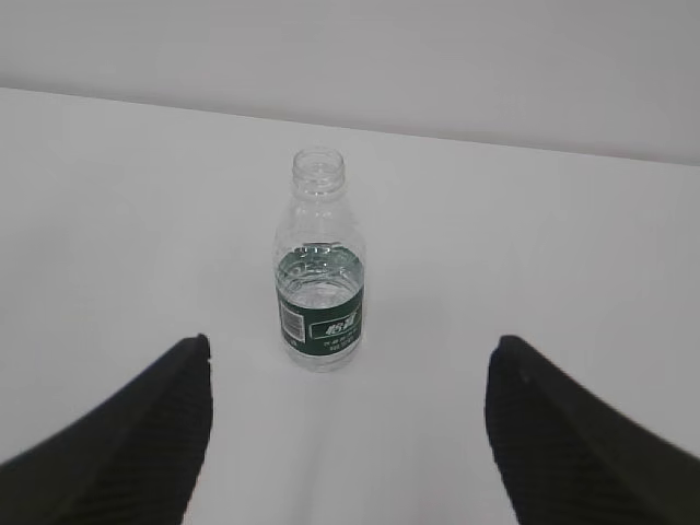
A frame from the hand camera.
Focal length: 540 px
Question: how far away is the spot at pixel [273, 421] from the camera in this shot
Answer: Approx. 14.5 inches.

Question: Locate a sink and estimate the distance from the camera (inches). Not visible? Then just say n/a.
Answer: n/a

Question: At which pixel can you see a bottle, and how far away, in inches? Not visible? Then just say n/a.
Answer: [319, 268], 12.9 inches

Question: ok so the spot at pixel [94, 16] and the spot at pixel [446, 436], which one is further away from the camera in this shot
Answer: The spot at pixel [94, 16].

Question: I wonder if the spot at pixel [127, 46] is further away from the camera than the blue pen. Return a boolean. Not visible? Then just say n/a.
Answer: n/a

